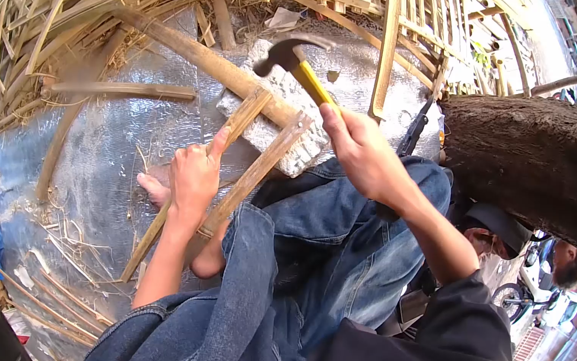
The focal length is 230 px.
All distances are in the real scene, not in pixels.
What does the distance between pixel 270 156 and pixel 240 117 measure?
7.5 cm

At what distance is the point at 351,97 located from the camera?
460mm

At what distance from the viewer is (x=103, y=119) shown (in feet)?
1.237

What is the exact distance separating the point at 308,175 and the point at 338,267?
0.556 ft

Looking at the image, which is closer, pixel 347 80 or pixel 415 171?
pixel 415 171

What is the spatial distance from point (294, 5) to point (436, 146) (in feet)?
1.582

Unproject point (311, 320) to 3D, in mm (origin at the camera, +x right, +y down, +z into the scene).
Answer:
(41, 223, 325)

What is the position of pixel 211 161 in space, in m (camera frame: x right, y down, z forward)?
(-0.113, -0.028, 0.329)

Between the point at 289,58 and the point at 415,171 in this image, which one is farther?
the point at 415,171

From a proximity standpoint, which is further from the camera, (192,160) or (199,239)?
(199,239)

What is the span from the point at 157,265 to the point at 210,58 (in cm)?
33.3

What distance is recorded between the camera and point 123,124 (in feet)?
1.268

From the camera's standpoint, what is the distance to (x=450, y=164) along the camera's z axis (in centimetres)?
50.1

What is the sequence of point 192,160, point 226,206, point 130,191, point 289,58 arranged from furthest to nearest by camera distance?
1. point 130,191
2. point 226,206
3. point 192,160
4. point 289,58

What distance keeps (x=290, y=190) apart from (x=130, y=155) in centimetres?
33.1

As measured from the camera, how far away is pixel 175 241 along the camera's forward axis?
0.291 metres

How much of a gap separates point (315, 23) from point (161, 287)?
2.003 feet

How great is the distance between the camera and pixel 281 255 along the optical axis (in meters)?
0.435

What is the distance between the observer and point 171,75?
39.9 cm

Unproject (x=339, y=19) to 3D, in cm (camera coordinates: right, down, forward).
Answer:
(10.3, -30.6, 36.0)

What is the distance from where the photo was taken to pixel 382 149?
227 mm

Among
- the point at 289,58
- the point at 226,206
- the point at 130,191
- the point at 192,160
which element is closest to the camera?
the point at 289,58

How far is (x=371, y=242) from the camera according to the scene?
38.8 centimetres
